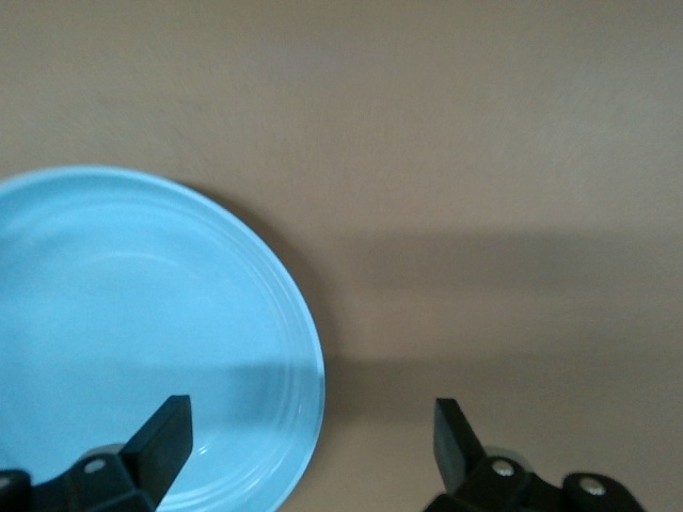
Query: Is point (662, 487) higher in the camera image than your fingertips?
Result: no
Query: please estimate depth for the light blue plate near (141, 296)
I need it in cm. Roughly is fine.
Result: 21
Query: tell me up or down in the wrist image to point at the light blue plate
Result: up
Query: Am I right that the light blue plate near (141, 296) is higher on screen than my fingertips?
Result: yes
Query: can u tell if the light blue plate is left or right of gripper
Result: left
